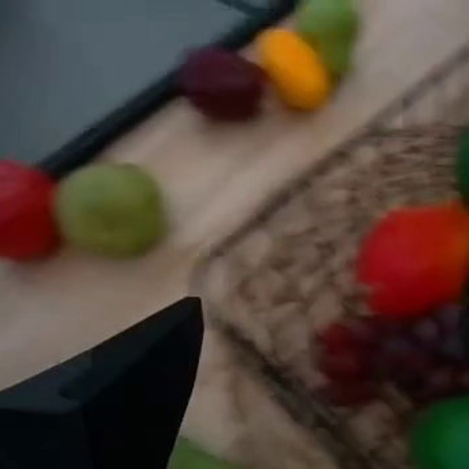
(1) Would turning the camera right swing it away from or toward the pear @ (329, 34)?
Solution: toward
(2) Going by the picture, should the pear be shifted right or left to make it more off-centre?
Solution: right
